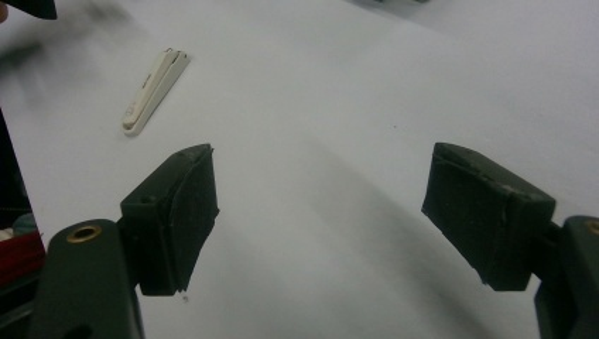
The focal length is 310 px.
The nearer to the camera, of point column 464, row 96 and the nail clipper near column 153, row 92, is point column 464, row 96.
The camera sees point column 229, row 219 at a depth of 15.5 centimeters.
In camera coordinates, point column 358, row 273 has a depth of 12.5 centimeters.
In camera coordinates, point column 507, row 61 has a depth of 15.0 centimeters.
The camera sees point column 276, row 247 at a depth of 14.1 centimeters.
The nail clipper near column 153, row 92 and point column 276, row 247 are 14.7 centimeters apart.
